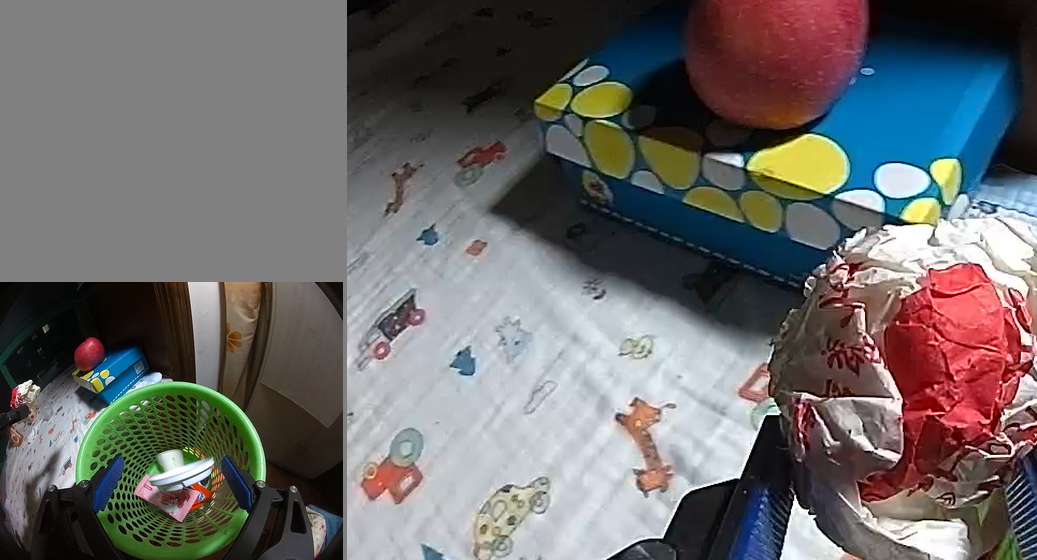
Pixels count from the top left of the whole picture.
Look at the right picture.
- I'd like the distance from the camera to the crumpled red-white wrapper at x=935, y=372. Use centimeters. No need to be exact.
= 9
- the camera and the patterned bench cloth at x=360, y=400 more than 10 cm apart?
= Yes
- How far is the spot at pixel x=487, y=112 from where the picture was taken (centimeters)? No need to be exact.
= 51
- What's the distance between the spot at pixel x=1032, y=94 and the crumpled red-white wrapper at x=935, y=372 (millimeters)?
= 317
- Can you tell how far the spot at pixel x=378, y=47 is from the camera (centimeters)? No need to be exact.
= 61
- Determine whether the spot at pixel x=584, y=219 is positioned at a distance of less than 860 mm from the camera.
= Yes
